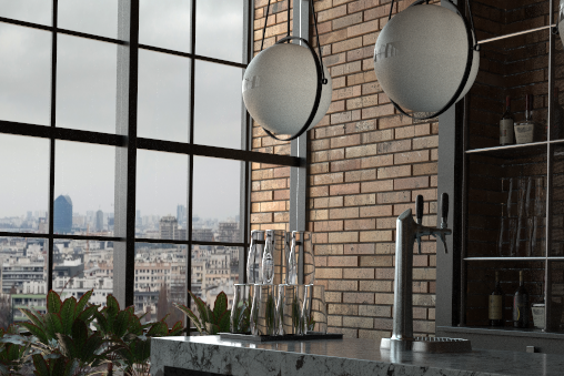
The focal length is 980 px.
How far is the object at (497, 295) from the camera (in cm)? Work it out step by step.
Opposite edges: (496, 271), (496, 327)
Physical span ≈ 29.9 cm
Span in pixels = 327 - 271 = 56 px
Distance = focal length * physical span / span in pixels = 980 * 29.9 / 56 = 523.2 cm
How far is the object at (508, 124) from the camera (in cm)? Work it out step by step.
Opposite edges: (506, 96), (507, 145)
Physical span ≈ 26.3 cm
Span in pixels = sqrt((507 - 506)^2 + (145 - 96)^2) = 49 px
Distance = focal length * physical span / span in pixels = 980 * 26.3 / 49 = 526.0 cm
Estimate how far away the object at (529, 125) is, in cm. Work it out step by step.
Opposite edges: (528, 93), (532, 142)
Physical span ≈ 25.7 cm
Span in pixels = sqrt((532 - 528)^2 + (142 - 93)^2) = 49 px
Distance = focal length * physical span / span in pixels = 980 * 25.7 / 49 = 514.0 cm
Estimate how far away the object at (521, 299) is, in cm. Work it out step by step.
Opposite edges: (521, 271), (520, 328)
Physical span ≈ 29.6 cm
Span in pixels = sqrt((521 - 520)^2 + (328 - 271)^2) = 57 px
Distance = focal length * physical span / span in pixels = 980 * 29.6 / 57 = 508.9 cm
